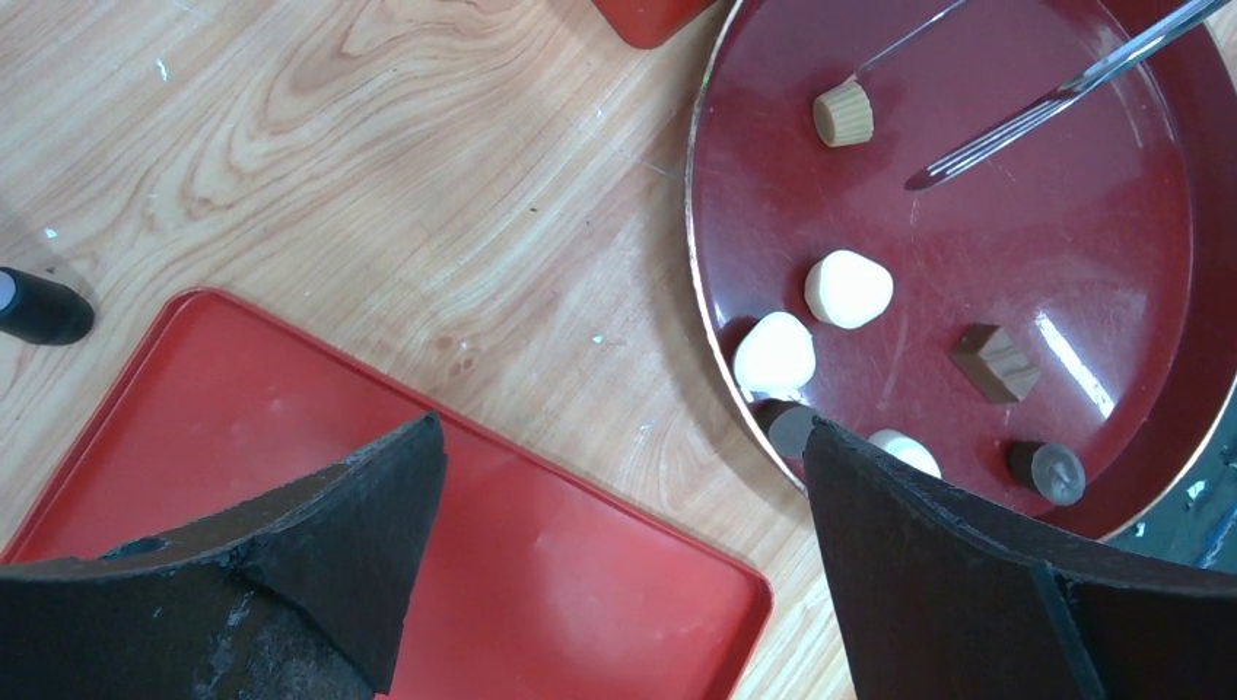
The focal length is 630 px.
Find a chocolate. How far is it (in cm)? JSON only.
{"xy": [849, 289], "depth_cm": 25.1}
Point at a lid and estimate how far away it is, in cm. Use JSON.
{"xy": [556, 556], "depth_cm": 24.4}
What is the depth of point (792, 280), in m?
0.27
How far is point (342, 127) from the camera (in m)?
0.22
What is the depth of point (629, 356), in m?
0.25
